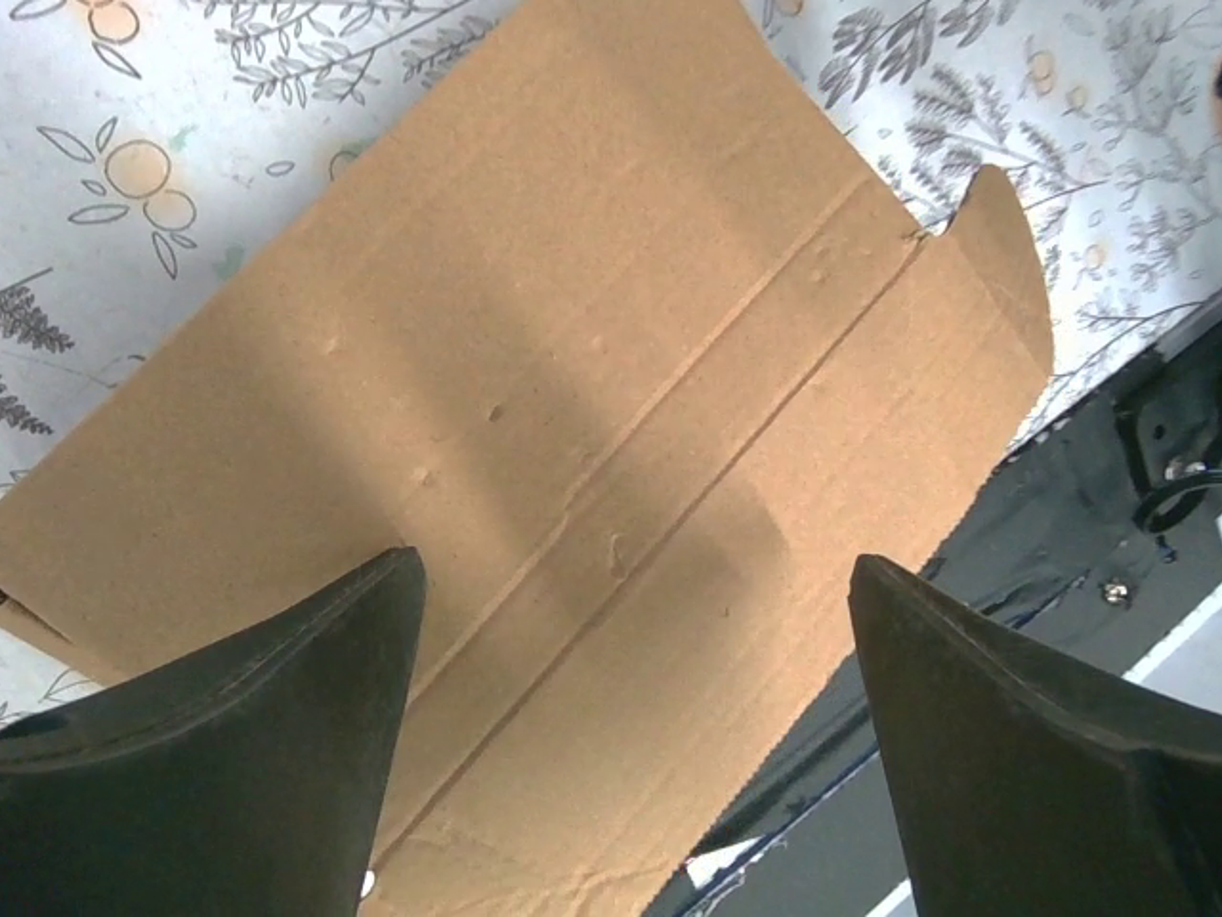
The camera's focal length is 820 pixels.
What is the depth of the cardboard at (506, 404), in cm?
16.2
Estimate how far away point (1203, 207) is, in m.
0.315
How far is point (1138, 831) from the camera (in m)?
0.063
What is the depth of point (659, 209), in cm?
16.4
